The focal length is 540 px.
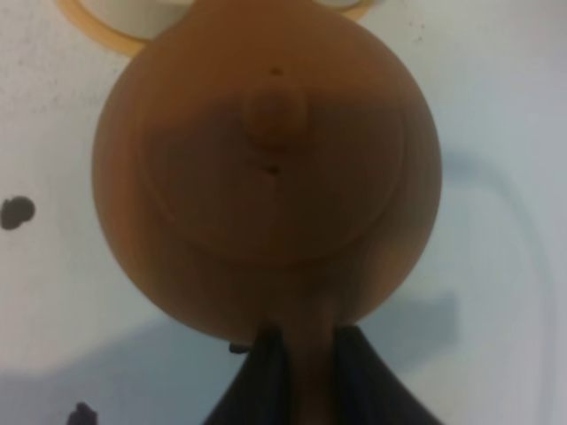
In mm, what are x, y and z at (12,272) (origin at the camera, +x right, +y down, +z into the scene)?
(-86, 19, 173)

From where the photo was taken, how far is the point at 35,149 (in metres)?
0.17

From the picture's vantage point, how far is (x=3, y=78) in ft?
0.56

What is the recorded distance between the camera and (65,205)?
17.9cm

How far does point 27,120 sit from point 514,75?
0.721 feet

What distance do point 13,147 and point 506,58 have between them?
0.727 ft

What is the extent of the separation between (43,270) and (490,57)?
0.711ft

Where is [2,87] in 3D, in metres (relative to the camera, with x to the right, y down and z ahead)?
(-0.089, -0.040, 0.171)

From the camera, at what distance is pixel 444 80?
0.25 meters

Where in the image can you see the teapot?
(267,168)

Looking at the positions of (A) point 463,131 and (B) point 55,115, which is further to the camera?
(A) point 463,131

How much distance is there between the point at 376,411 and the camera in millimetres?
82

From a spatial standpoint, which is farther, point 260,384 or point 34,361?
point 34,361

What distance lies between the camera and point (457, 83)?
9.92 inches

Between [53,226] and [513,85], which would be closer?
[53,226]

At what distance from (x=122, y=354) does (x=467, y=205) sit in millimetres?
166

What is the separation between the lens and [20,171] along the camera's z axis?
0.17 m

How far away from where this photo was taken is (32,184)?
0.17 meters
